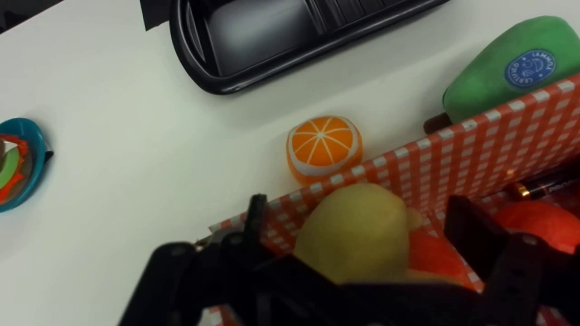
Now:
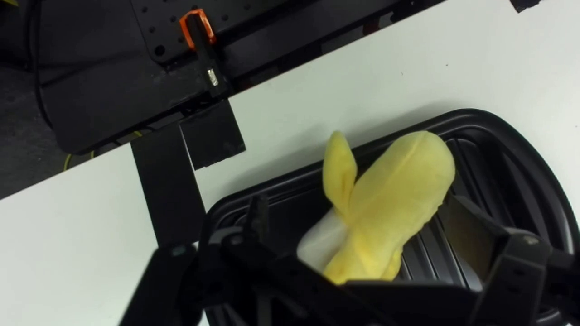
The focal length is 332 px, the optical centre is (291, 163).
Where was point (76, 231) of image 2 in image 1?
[84, 28]
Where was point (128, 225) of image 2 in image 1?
[123, 17]
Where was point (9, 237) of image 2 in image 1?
[34, 40]
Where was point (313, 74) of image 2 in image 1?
out of view
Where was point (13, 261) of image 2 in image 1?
[34, 56]
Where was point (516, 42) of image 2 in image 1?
out of view
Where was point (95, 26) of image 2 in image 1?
out of view
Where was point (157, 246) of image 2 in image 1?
[143, 27]
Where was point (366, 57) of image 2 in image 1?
out of view
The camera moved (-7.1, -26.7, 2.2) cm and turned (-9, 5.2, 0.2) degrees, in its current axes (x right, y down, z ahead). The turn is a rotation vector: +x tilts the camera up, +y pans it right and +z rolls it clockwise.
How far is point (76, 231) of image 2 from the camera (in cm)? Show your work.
Same point in image 1: (84, 28)
Lens distortion: small
Corrected for the turn = (84, 28) rotated by (9, -5.2, -0.2) degrees = (18, -49)
Shift in y = -49 - 231 = -280 px
Pixels from centre = -49 - 163 = -212 px
Depth = (focal length × move down - pixels from centre × move ahead) / shift = (332 × (-26.7) - (-212) × 2.2) / (-280) = (-8864.4 - (-466.4)) / (-280) = -8398 / (-280) = 30.0 cm
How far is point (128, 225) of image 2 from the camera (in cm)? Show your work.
Same point in image 1: (123, 17)
Lens distortion: small
Corrected for the turn = (123, 17) rotated by (9, -5.2, -0.2) degrees = (65, -60)
Shift in y = -60 - 225 = -285 px
Pixels from centre = -60 - 163 = -223 px
Depth = (focal length × move down - pixels from centre × move ahead) / shift = (332 × (-26.7) - (-223) × 2.2) / (-285) = (-8864.4 - (-490.6)) / (-285) = -8373.8 / (-285) = 29.4 cm
